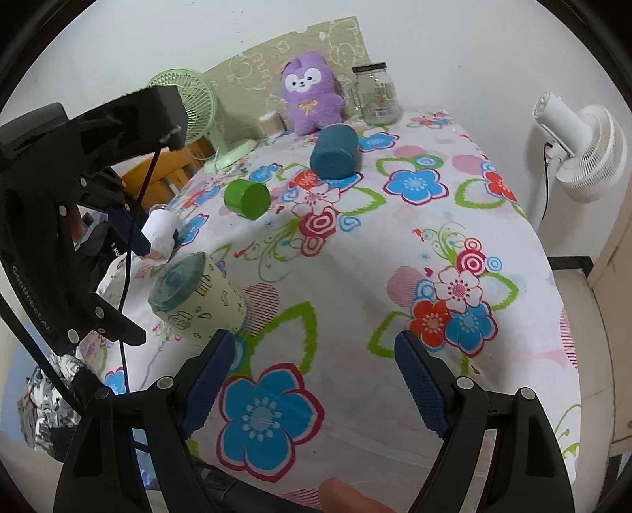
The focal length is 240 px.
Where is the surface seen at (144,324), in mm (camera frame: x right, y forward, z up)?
(-227, 261, -75)

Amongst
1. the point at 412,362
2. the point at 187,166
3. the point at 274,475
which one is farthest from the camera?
the point at 187,166

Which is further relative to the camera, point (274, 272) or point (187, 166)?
point (187, 166)

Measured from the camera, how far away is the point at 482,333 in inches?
5.38

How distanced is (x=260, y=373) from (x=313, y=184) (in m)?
0.267

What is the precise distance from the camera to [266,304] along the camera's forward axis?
0.219 m

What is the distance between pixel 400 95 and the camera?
0.478 m

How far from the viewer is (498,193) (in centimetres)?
21.5

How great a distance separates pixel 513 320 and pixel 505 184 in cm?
19.4

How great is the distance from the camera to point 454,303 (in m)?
0.160

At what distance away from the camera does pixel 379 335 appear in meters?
0.166

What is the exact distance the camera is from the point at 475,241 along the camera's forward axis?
0.615ft

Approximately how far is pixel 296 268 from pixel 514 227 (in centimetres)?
22.8

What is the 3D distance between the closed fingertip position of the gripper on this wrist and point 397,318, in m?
0.073

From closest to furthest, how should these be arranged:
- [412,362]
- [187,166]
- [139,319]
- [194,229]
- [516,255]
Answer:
[412,362]
[516,255]
[139,319]
[194,229]
[187,166]

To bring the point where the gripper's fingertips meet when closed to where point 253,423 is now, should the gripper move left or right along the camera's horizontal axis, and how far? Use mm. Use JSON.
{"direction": "left", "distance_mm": 45}

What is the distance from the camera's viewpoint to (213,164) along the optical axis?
578mm

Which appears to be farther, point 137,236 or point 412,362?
point 137,236

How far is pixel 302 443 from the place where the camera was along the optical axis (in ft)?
0.425

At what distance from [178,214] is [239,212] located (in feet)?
0.821

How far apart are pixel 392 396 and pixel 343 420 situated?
35 millimetres

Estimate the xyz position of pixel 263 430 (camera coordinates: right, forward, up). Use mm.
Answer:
(-36, 142, -115)

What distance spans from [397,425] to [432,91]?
0.686 meters

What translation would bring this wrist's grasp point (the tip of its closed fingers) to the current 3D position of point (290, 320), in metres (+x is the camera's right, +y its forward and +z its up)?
(-0.022, 0.071, -0.006)

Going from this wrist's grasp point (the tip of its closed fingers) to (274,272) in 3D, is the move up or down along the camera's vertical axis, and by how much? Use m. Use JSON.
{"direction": "up", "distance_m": 0.033}

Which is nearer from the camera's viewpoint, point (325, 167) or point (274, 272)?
point (274, 272)

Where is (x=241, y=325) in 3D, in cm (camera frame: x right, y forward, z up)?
(-6.6, 21.2, -5.1)
